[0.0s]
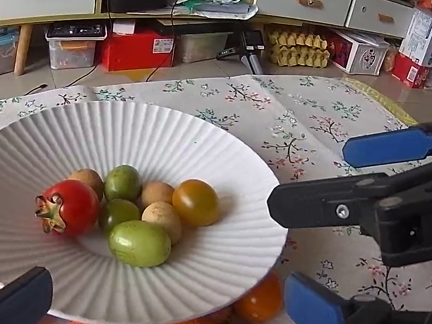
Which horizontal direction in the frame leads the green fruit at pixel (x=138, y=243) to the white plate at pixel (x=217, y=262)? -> right
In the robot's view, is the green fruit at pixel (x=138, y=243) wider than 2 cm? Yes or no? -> Yes
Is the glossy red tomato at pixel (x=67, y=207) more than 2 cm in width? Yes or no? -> Yes
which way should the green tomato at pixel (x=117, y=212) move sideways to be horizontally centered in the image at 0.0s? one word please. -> right
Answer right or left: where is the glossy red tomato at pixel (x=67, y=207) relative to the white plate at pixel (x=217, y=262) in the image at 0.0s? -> left
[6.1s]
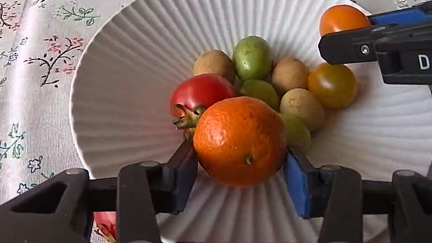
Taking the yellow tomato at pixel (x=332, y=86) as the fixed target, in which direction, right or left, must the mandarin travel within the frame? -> right
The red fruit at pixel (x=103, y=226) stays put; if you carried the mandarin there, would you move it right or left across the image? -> left
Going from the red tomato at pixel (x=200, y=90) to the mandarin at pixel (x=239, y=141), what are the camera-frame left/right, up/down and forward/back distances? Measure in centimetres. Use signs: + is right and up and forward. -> 2.0, -1.8, -4.1
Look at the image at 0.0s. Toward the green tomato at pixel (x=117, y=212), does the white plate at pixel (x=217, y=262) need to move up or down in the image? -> up
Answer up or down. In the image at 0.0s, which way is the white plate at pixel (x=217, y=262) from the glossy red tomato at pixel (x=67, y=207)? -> down
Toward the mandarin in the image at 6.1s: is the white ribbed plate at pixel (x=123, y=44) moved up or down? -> down
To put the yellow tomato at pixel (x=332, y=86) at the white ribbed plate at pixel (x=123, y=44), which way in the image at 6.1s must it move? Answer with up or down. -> up
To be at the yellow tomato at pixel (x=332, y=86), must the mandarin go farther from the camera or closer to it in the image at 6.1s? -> farther
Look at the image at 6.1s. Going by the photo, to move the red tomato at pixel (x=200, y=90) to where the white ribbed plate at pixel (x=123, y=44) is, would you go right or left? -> left
